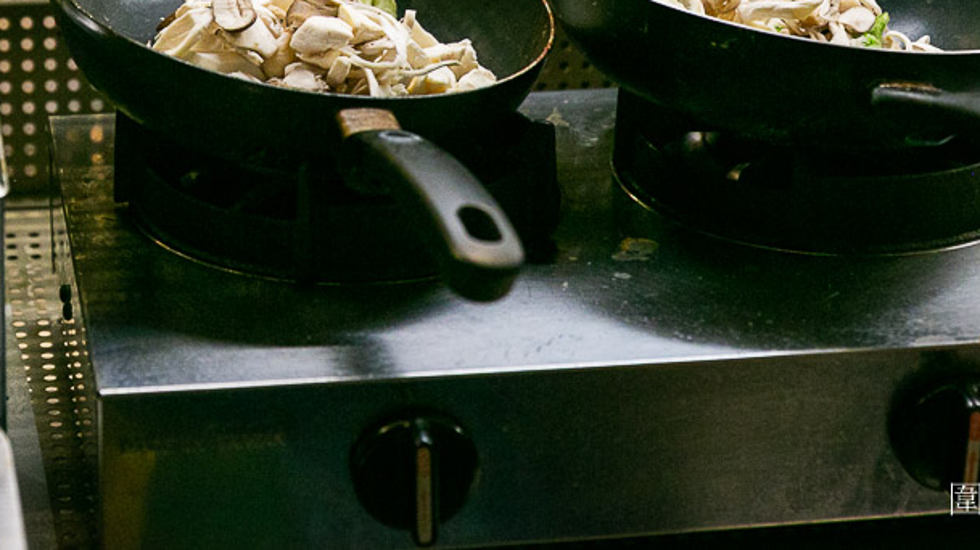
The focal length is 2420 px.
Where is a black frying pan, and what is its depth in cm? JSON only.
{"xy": [795, 65], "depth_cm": 130.5}
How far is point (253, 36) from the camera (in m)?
1.364
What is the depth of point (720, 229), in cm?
138.0
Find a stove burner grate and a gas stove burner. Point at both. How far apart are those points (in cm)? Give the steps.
Stove burner grate: at (818, 188), depth: about 135.2 cm
Gas stove burner: at (319, 208), depth: about 130.1 cm
Offset across the image: about 27.8 cm
Depth offset = 135.2 - 130.1 = 5.1 cm
Distance = sqrt(offset across the image^2 + depth offset^2) = sqrt(27.8^2 + 5.1^2) = 28.3 cm
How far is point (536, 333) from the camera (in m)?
1.266
